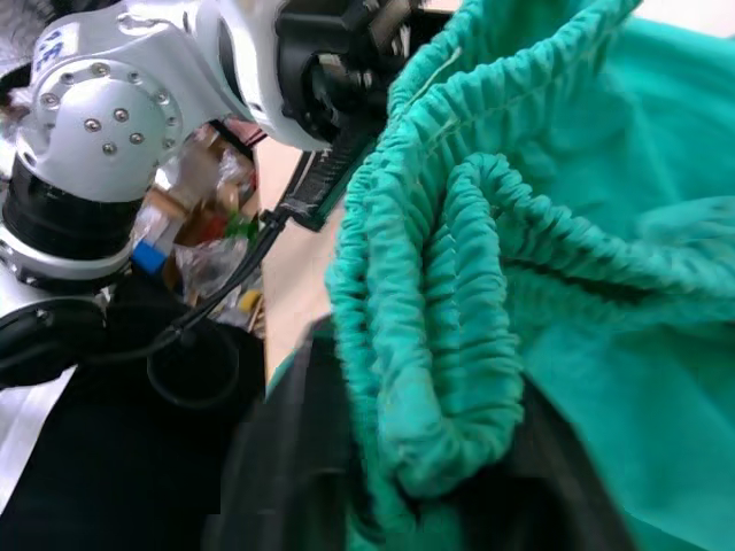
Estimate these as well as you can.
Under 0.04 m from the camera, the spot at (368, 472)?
no
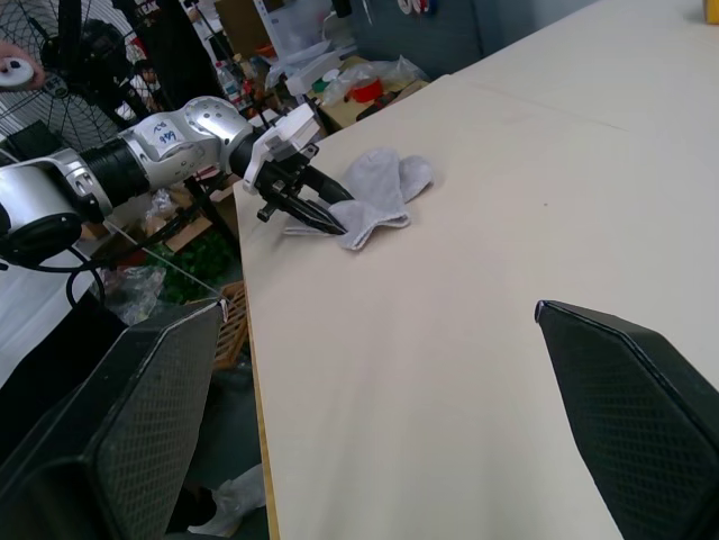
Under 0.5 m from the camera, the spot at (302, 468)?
yes
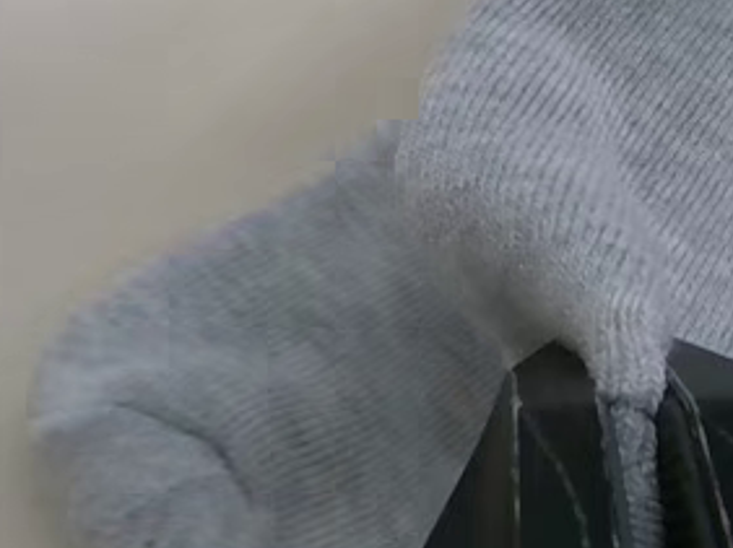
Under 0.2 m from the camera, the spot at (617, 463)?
yes
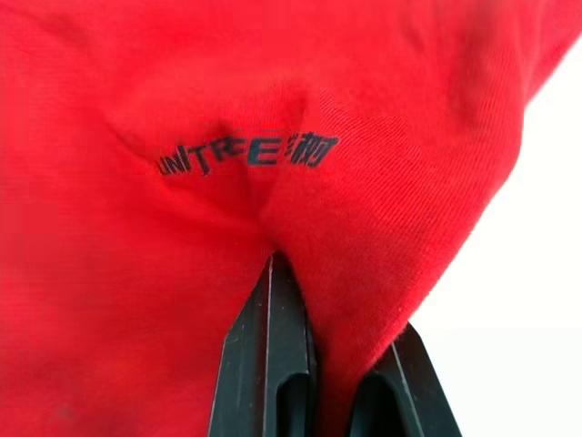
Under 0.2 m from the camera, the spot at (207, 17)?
yes
